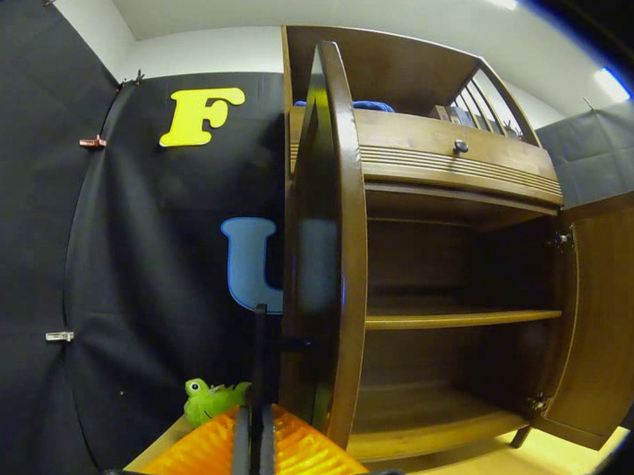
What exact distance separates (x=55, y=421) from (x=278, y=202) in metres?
1.03

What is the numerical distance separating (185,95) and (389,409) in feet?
4.34

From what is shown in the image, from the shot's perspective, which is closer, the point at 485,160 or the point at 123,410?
the point at 485,160

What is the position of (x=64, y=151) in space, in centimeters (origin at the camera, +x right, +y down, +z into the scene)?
(-70.8, -33.0, 56.7)

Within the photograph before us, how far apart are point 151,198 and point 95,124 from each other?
0.41m

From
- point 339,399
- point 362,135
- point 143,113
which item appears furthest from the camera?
point 143,113

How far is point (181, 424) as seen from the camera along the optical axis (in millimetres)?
505

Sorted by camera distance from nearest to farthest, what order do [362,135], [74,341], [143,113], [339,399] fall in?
[339,399], [362,135], [74,341], [143,113]

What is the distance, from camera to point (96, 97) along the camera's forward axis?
0.68 metres

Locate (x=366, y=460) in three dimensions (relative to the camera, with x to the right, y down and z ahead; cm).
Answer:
(11.8, 42.9, 35.4)

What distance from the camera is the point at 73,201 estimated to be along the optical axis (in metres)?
0.63

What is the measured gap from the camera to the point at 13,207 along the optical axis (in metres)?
0.38

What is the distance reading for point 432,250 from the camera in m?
0.77

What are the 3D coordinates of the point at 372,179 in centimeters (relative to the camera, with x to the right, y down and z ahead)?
(8.5, -10.0, 42.2)

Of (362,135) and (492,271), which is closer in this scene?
(362,135)

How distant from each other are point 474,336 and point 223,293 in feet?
2.53

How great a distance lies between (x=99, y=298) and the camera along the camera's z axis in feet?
2.14

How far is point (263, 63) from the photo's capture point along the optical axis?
101.8 cm

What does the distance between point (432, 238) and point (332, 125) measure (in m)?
0.73

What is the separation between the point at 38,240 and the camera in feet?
1.56

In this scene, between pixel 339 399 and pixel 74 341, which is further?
pixel 74 341

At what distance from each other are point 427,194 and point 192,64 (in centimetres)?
117.9

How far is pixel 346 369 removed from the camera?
0.324ft
